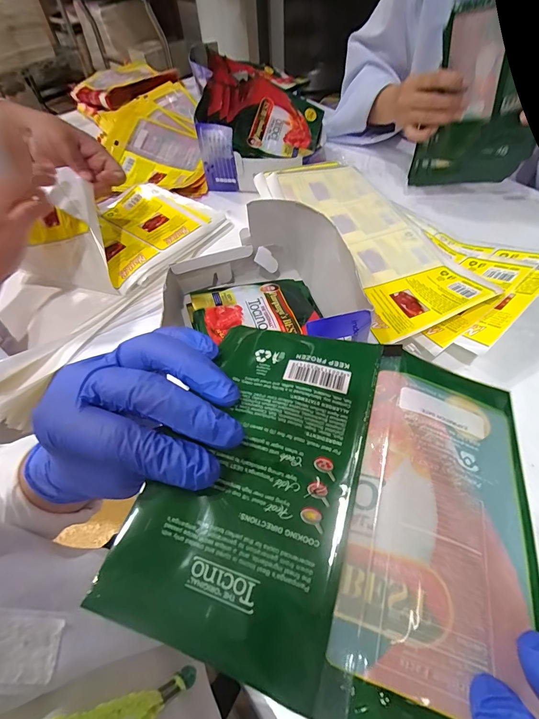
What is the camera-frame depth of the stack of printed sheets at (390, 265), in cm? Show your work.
Edge pixels: (261, 173), (440, 323)
Real size parallel to the image plane ≈ 31.8 cm
Size in the image = √((440 − 261)² + (323 − 173)²) = 234 px
Focal length ≈ 350 px
Distance = focal length × real size ÷ size in the image = 350 × 31.8 ÷ 234 = 47.6 cm
